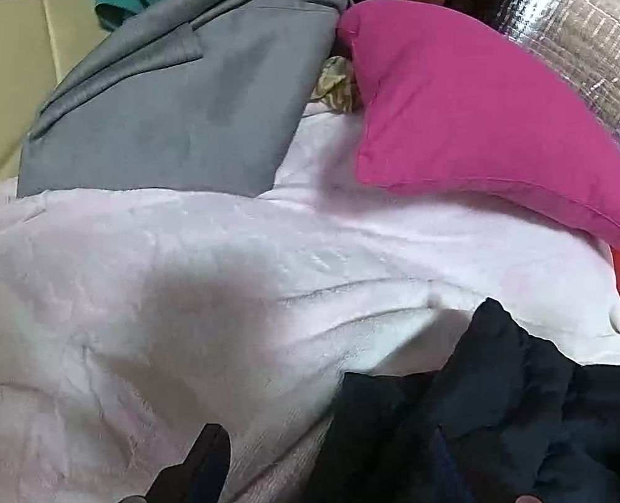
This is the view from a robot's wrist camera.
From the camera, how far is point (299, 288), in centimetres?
Roughly 25.1 centimetres

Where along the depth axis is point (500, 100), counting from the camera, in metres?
Roughly 0.253 metres

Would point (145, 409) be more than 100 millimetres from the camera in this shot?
Yes

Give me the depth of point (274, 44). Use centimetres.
Roughly 34.6 centimetres

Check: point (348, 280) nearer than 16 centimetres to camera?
No

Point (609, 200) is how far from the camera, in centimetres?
Roughly 26.4 centimetres

